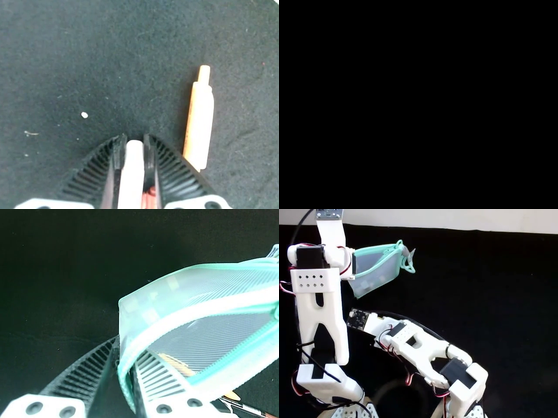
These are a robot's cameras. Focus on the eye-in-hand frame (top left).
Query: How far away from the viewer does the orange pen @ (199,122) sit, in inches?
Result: 5.7 inches
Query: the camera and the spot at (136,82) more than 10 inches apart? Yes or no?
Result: no
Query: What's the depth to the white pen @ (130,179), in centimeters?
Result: 12.6 centimeters
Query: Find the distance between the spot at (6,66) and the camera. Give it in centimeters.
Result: 13.7 centimeters
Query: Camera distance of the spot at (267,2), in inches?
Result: 6.2 inches
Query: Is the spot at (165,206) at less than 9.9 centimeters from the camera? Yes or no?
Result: yes
